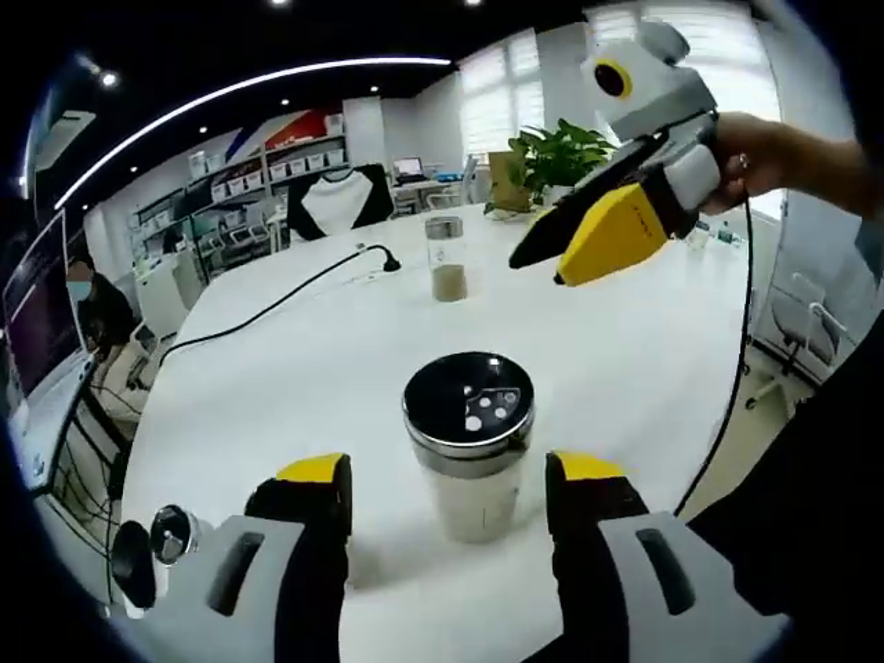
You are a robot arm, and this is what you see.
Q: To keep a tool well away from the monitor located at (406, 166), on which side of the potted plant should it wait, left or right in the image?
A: Right.
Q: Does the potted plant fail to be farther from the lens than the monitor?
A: Yes.
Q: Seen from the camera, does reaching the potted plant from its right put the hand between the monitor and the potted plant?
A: No.
